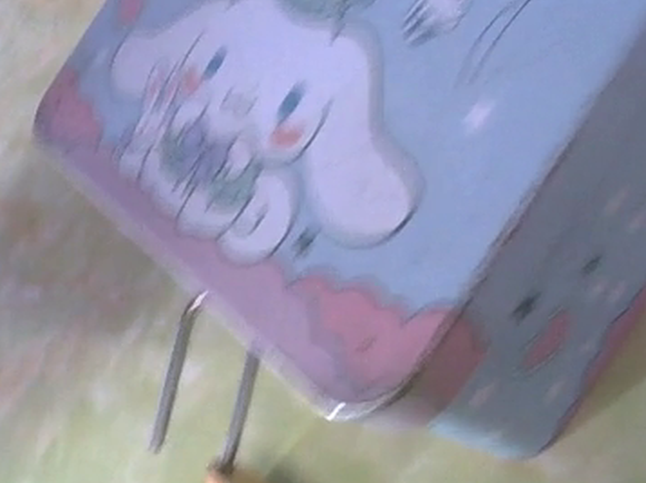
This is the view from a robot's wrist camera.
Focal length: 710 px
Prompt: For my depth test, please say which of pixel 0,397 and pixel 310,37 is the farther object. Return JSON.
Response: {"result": "pixel 0,397"}

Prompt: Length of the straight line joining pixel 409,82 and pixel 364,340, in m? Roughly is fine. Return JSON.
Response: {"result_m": 0.05}

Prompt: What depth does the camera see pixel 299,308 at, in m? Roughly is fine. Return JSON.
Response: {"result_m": 0.14}

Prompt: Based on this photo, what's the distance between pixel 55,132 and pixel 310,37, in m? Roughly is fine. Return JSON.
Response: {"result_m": 0.10}

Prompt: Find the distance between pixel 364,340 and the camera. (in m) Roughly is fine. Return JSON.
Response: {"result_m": 0.12}

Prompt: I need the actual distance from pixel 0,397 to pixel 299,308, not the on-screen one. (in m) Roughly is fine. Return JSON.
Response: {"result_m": 0.24}

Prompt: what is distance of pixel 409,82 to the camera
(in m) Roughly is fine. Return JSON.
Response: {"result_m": 0.14}

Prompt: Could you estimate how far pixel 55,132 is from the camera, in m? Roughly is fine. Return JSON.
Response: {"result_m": 0.22}

